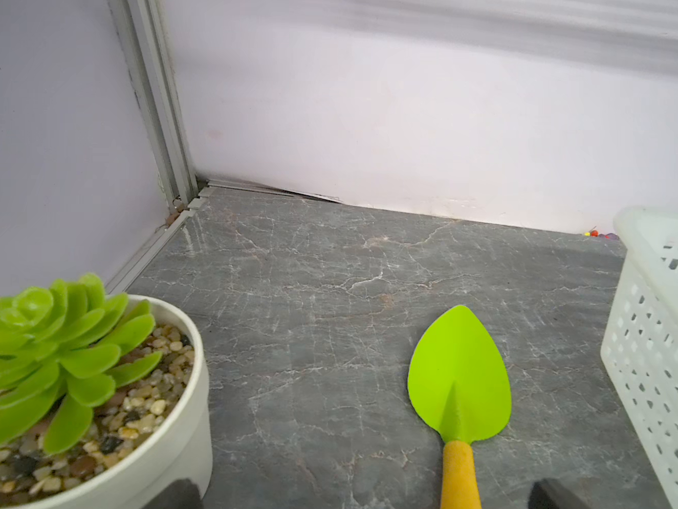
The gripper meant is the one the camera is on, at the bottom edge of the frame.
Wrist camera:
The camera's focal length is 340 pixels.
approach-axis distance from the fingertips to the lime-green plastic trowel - 13.8cm.
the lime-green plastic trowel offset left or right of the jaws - Right: 7.4cm.
